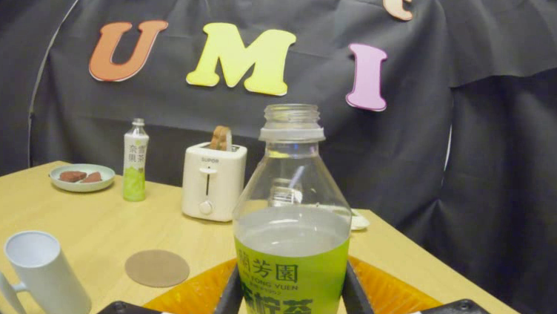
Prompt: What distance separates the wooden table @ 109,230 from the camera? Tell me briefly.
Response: The wooden table @ 109,230 is at a depth of 327 millimeters.

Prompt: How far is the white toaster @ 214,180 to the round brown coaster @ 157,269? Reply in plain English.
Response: Straight-line distance, the white toaster @ 214,180 to the round brown coaster @ 157,269: 228 millimeters.

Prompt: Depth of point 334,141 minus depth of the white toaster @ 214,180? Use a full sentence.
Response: The distance from the camera to point 334,141 minus the distance to the white toaster @ 214,180 comes out to 334 millimeters.

